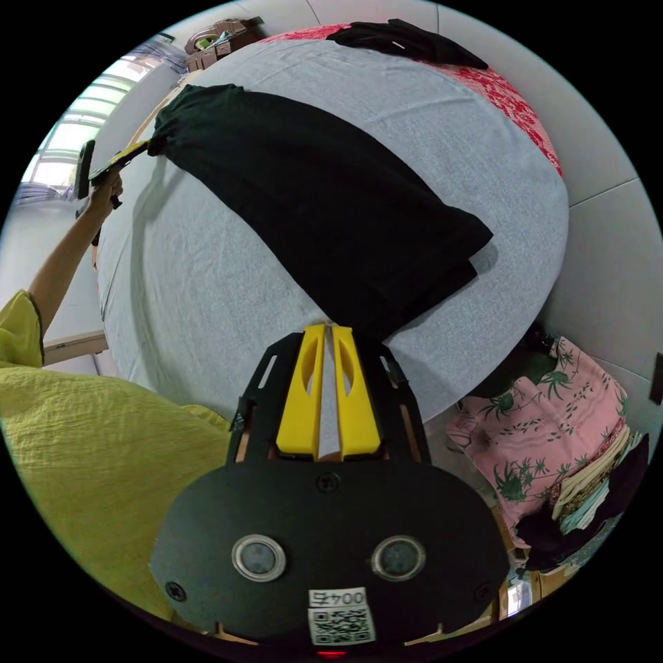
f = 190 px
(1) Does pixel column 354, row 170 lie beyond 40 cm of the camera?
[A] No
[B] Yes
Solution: A
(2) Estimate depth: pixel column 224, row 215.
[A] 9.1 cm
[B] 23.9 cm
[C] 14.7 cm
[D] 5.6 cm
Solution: B
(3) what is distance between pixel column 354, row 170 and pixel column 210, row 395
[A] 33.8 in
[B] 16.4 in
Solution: B
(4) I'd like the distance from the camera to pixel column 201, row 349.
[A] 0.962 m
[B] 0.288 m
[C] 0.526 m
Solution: B
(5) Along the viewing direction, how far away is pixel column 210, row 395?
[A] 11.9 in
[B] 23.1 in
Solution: A
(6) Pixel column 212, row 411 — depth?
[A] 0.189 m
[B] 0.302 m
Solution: B
